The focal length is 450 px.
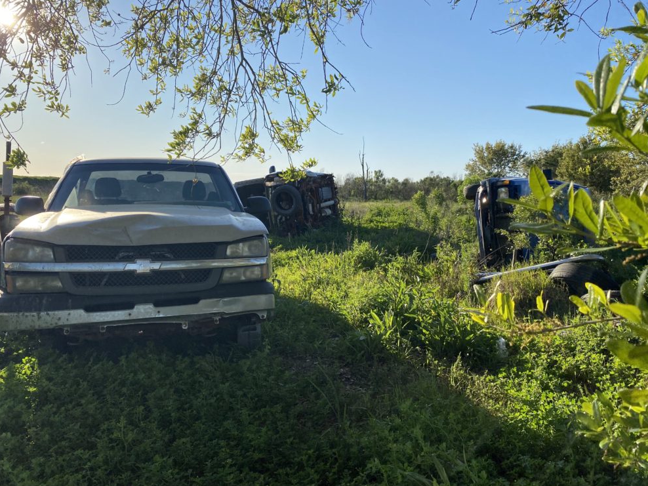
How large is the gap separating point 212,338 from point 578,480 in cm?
310

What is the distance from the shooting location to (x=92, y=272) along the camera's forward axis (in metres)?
3.34

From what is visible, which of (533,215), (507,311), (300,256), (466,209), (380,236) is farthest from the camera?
(466,209)

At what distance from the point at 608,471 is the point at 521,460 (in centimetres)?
43

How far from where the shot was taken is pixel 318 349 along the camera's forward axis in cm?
413

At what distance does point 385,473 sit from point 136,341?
286cm

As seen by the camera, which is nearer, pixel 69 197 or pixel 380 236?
pixel 69 197

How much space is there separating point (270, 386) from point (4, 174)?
467 centimetres

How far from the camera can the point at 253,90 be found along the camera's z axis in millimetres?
3049

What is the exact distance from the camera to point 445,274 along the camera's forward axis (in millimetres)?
6041

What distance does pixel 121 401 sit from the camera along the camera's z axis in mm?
3097

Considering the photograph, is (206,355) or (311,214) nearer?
(206,355)

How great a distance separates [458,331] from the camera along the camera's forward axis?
3.90 meters

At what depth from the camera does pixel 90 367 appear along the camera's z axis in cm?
357

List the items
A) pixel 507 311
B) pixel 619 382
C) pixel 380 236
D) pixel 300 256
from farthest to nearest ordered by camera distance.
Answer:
pixel 380 236 > pixel 300 256 > pixel 619 382 > pixel 507 311

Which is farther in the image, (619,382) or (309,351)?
(309,351)

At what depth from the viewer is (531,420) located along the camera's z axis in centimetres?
265

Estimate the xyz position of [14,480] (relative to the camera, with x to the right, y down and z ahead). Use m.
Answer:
(-1.58, 1.21, 2.30)

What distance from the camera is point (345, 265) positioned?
732cm

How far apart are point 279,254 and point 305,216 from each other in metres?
3.24

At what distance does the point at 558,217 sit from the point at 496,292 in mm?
435

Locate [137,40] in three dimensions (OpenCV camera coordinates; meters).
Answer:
(-1.44, -1.56, 3.46)

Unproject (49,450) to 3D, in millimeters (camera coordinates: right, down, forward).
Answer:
(-1576, 1193, 2584)
